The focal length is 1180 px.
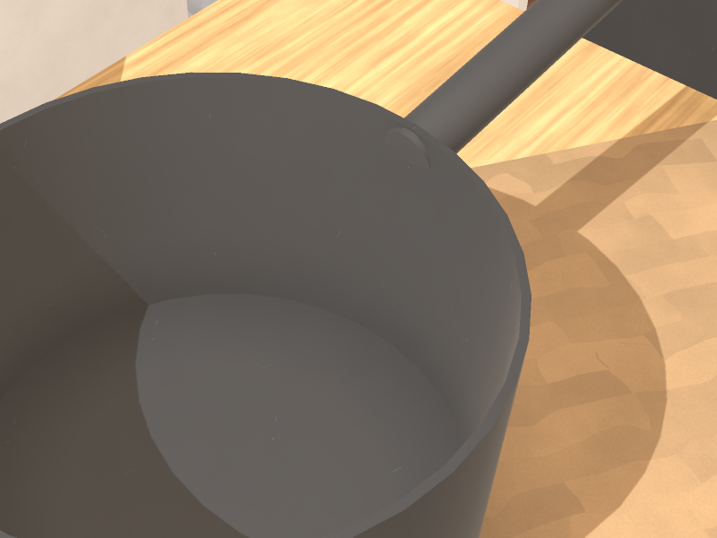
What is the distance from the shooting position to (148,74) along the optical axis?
1.991ft

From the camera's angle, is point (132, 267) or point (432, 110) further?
point (132, 267)

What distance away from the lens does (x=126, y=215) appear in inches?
17.91

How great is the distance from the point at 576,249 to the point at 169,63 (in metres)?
0.236

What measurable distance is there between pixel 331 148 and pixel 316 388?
0.097 meters

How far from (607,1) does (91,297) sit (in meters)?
0.232

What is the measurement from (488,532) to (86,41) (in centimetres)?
51.8

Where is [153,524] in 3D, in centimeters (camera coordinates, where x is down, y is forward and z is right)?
(9.1, 42.0, -7.3)

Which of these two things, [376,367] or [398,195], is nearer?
[398,195]

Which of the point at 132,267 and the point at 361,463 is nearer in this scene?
the point at 361,463

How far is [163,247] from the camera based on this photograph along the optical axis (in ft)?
1.553

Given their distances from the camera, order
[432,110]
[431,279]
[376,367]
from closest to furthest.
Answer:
[432,110] → [431,279] → [376,367]

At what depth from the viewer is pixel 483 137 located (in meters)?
0.581

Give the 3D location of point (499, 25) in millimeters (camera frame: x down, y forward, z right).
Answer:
(-134, 647, 78)

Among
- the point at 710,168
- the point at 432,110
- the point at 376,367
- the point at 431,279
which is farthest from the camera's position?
the point at 710,168

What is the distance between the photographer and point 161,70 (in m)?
0.610

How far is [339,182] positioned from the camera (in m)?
0.442

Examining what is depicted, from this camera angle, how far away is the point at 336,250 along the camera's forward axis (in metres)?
0.467

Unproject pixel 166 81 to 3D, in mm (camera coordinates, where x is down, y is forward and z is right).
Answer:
(-67, 418, -68)

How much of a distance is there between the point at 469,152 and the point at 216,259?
15.2 cm

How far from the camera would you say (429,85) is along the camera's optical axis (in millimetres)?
608

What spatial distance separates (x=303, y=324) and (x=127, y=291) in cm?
7.3

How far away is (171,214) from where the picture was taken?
462 millimetres
